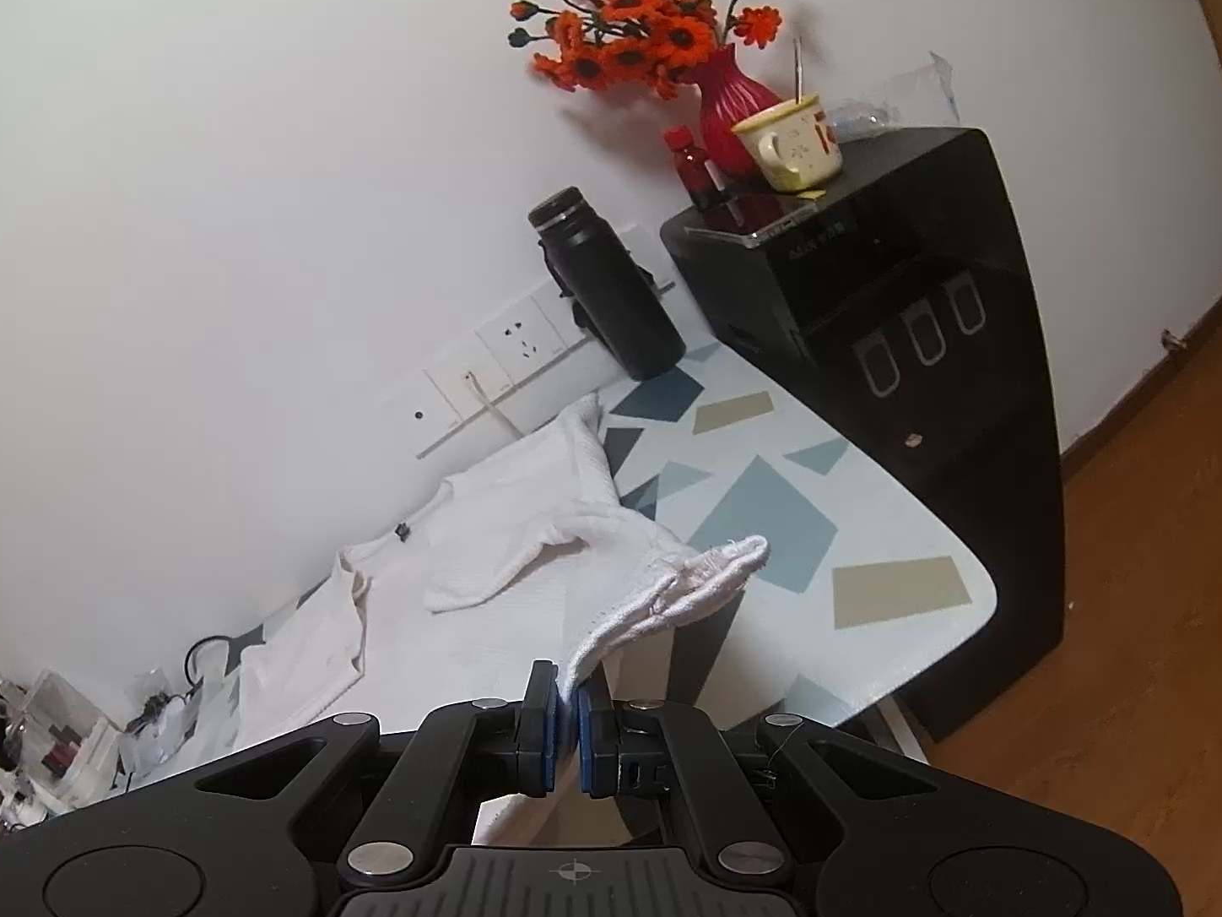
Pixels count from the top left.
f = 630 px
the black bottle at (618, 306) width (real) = 9cm
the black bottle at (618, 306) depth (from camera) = 73cm
